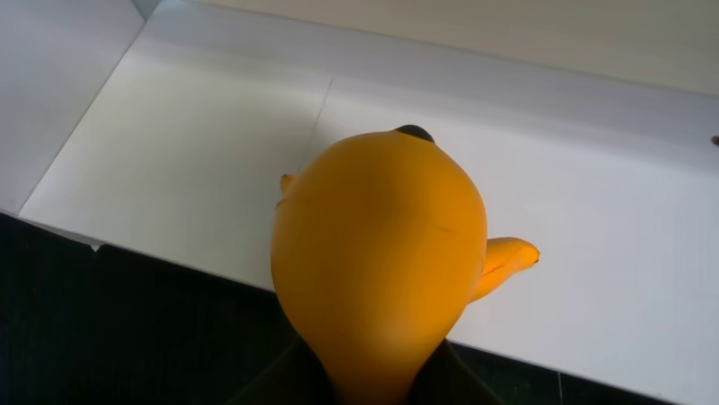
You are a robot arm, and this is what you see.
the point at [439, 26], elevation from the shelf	0.7 in
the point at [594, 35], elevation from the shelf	1.2 in
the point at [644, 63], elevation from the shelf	0.7 in
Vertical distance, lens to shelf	7.9 in
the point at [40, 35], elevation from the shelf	1.8 in
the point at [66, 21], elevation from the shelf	1.6 in
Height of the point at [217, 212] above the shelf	0.0 in
